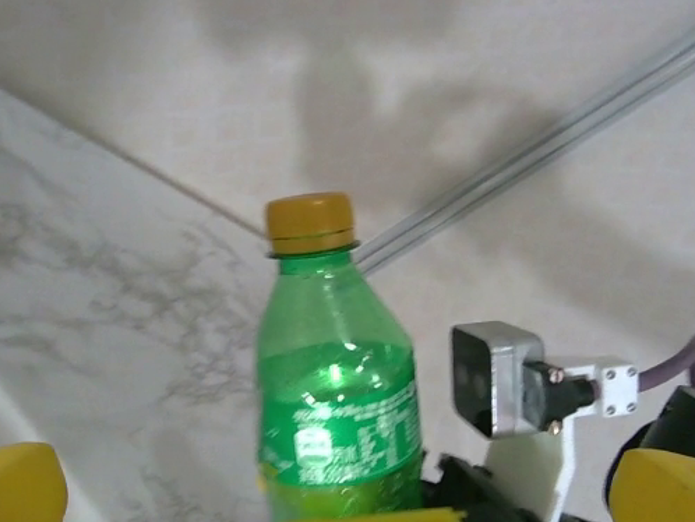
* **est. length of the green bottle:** 4.3 inches
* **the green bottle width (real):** 2.2 inches
